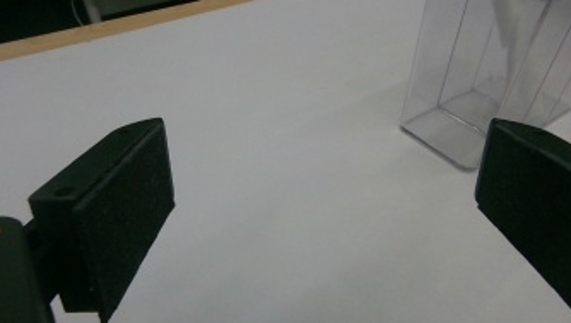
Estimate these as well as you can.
measured depth of pixel (x=469, y=35):
18.4 centimeters
pixel (x=217, y=269) distance to camera:
17.9 centimeters
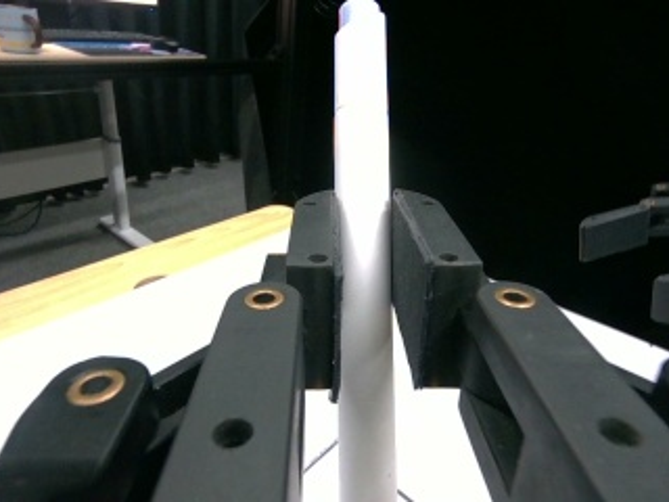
measured depth of pixel (x=76, y=126):
189.8 centimeters
pixel (x=185, y=193) distance to camera:
227.2 centimeters
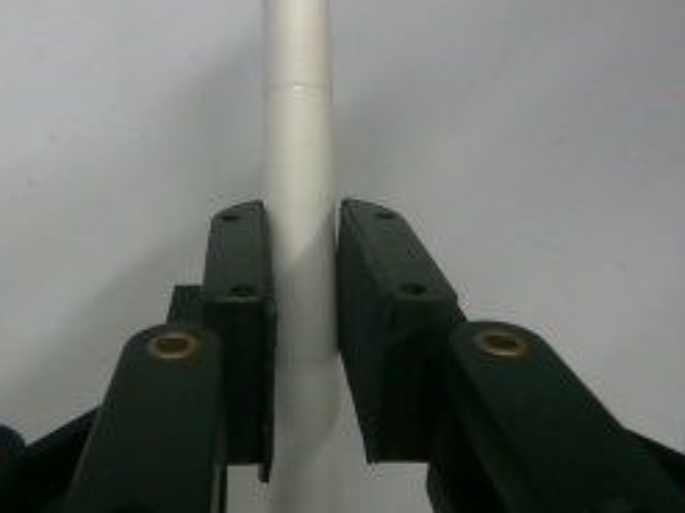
measured depth of pixel (x=214, y=123):
14.9 centimeters
pixel (x=176, y=275) distance to camera:
13.5 centimeters
